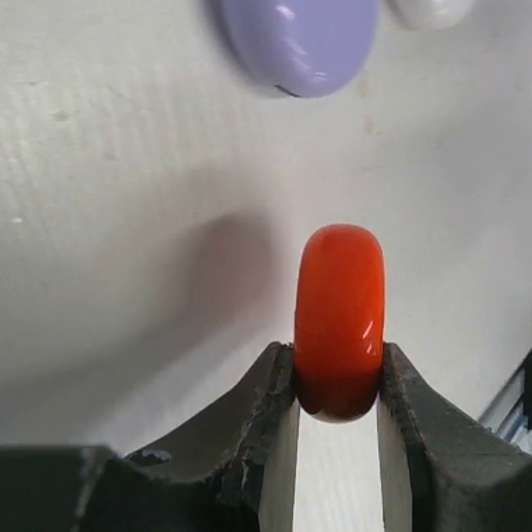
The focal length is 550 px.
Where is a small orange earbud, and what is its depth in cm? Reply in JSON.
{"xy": [340, 312], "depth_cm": 11.6}
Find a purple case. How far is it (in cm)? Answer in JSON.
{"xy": [299, 2], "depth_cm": 13.0}
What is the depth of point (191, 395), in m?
0.146
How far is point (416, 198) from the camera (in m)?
0.225
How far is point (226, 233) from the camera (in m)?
0.146
